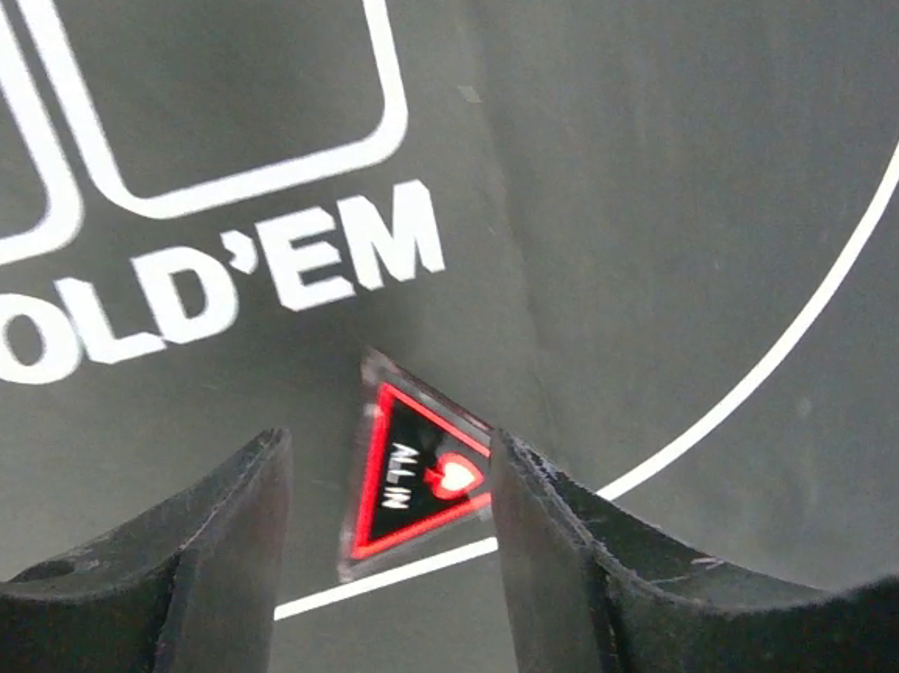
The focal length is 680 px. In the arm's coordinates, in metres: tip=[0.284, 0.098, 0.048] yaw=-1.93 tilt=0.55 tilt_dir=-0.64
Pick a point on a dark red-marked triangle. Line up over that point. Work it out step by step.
Dark red-marked triangle: pixel (423, 474)
Going straight down, the gripper lands at: (363, 416)
Gap right in the image ≈ 0.017 m
Gap up in the image ≈ -0.017 m
Image right, in the arm's axes = (cos(yaw), sin(yaw)) = (cos(-1.93), sin(-1.93)) = (-0.352, -0.936)
Image up, in the arm's axes = (-sin(yaw), cos(yaw)) = (0.936, -0.352)
Move = gap right · image right + gap up · image up = 0.017 · (-0.352, -0.936) + (-0.017) · (0.936, -0.352) = (-0.022, -0.010) m
Target = tip + move = (0.284, 0.098) + (-0.022, -0.010) = (0.262, 0.088) m
Length of the move = √((-0.022)² + (-0.010)²) = 0.024 m
Lined up before moving (within 0.02 m)? 0.024 ≥ 0.02, so no
